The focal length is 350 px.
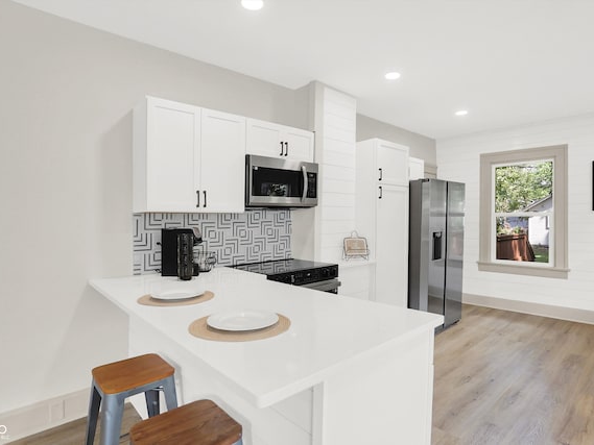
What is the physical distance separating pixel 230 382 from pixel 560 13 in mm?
2899

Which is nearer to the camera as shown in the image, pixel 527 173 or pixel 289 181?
pixel 289 181

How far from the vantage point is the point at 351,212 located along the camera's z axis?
3671mm

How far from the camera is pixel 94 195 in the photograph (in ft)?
8.06

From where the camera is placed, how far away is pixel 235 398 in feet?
4.35

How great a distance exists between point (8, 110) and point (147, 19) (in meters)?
1.02

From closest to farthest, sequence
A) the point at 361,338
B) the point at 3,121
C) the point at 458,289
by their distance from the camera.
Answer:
the point at 361,338, the point at 3,121, the point at 458,289

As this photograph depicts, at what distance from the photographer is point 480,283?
5291mm

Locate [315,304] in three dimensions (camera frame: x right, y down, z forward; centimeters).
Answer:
(9, 38, 162)

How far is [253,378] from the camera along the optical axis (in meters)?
0.88

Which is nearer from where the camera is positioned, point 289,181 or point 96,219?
point 96,219

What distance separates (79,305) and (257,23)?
2258 mm

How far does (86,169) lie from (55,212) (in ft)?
1.10

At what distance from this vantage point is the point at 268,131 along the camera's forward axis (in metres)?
2.97

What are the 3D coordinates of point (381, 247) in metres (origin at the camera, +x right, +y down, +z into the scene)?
(0.91, 0.27, 3.75)

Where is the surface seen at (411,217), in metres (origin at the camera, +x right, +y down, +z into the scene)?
(1.34, -0.06, 4.05)

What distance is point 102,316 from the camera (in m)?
2.49

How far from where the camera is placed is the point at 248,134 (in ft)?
9.32

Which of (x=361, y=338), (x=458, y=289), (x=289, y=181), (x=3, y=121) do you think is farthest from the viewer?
(x=458, y=289)

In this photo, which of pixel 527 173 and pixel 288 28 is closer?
pixel 288 28

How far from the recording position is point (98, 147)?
247 cm

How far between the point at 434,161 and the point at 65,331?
5424 mm

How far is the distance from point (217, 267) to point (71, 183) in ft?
3.86
